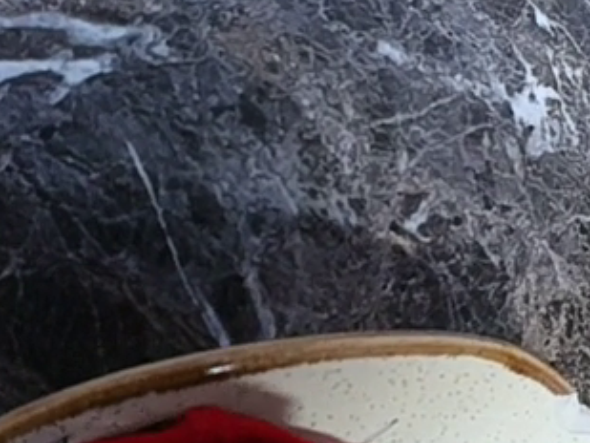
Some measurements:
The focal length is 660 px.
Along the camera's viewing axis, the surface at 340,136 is 14 centimetres out.
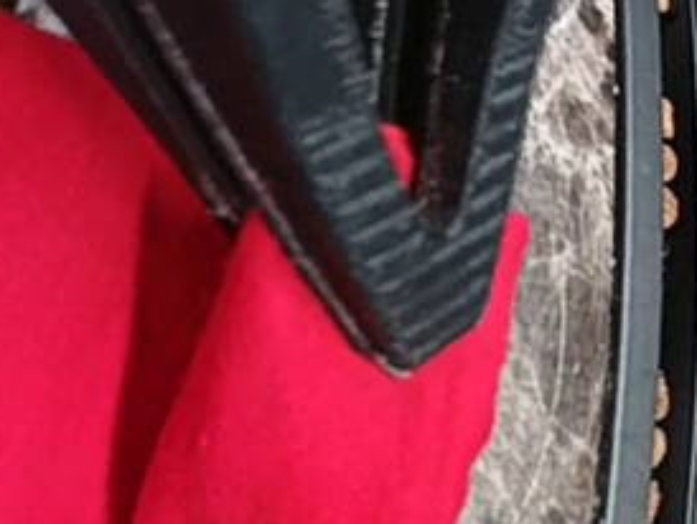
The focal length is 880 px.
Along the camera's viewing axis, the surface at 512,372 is 13 centimetres out.
